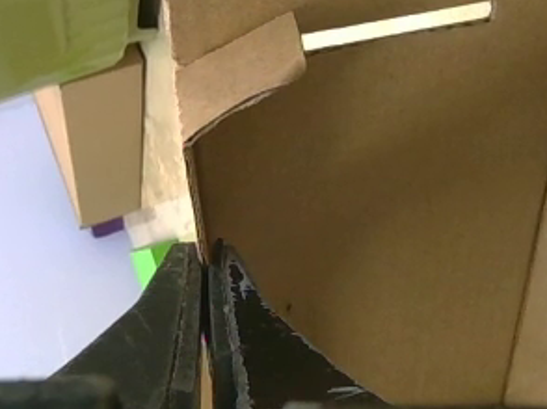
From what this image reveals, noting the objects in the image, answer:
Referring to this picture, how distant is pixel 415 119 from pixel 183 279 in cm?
5.7

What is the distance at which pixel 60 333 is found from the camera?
2.763ft

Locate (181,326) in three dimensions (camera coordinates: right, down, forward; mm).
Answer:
(-13, 17, 100)

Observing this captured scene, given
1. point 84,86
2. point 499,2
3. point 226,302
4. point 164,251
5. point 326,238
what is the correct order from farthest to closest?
point 164,251, point 84,86, point 326,238, point 499,2, point 226,302

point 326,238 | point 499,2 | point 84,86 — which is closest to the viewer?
point 499,2

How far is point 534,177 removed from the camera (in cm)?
16.4

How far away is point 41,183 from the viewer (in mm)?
922

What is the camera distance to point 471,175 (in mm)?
159

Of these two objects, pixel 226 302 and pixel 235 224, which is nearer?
pixel 226 302

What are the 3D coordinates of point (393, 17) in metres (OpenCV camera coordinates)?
(0.021, -0.033, 0.128)

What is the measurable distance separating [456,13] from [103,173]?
519 millimetres

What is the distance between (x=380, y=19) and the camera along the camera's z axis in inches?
4.99

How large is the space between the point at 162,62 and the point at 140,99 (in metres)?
0.09

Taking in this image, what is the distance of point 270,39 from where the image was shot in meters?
0.12

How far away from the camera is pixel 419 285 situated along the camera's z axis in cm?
17.2

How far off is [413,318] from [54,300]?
29.35 inches

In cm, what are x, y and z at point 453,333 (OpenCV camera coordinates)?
(4.4, 3.2, 18.6)

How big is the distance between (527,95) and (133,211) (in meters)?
0.61

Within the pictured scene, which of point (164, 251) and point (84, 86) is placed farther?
point (164, 251)

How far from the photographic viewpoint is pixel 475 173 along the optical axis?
0.16 metres

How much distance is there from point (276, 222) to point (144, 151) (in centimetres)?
48.4

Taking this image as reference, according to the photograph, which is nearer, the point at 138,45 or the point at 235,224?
the point at 235,224

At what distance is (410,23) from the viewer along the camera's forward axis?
13.4cm
